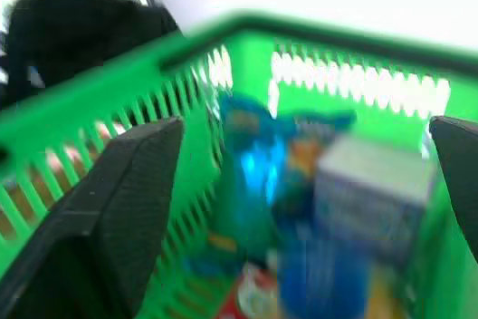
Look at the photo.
At what distance from the camera does the pale box near (x=371, y=196) appear? I need it in inches. Leave out the unit.

9.2

Please check if the pale box near (x=371, y=196)'s width goes beyond 5 inches.

no

